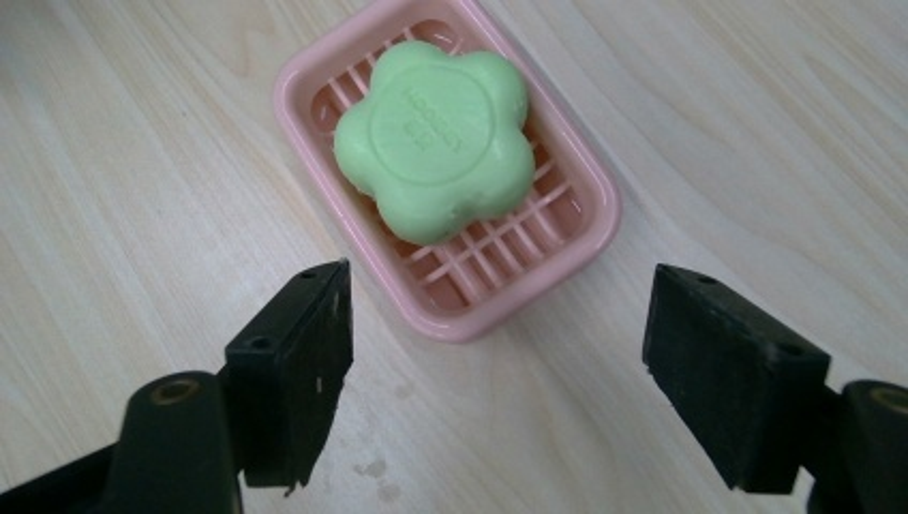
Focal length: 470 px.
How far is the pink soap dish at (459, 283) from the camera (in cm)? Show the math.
Actual size ≈ 8.5 cm
Edge pixels: (343, 225), (545, 88)
Size in the image = √((545 - 343)² + (225 - 88)²) = 244 px
Depth = focal length × actual size / size in the image = 470 × 8.5 / 244 = 16.4 cm
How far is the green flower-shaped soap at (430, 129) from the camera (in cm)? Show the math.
Actual size ≈ 6.4 cm
Edge pixels: (422, 43), (442, 241)
Size in the image = √((442 - 422)² + (241 - 43)²) = 199 px
Depth = focal length × actual size / size in the image = 470 × 6.4 / 199 = 15.1 cm
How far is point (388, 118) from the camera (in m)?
0.143
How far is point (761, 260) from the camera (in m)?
0.178
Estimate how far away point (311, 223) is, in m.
0.196
